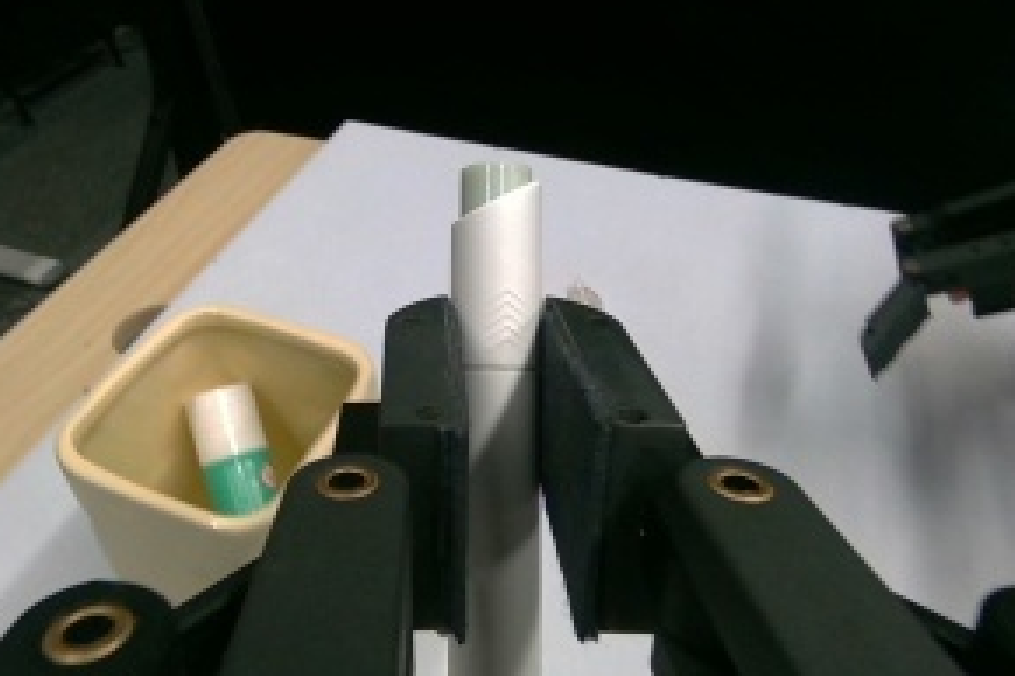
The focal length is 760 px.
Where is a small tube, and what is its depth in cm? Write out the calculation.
Position in the image: (232, 446)
Endpoints: (202, 459), (267, 441)
Apparent size = √((267 - 202)² + (459 - 441)²) = 67 px
Actual size ≈ 2.4 cm
Depth = focal length · actual size / apparent size = 760 · 2.4 / 67 = 27.2 cm
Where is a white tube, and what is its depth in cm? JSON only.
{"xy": [505, 632], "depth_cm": 9.1}
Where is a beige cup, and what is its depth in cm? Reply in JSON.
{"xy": [176, 544], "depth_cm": 22.0}
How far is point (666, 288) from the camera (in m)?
0.456
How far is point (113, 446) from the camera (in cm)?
25.2
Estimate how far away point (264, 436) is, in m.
0.286
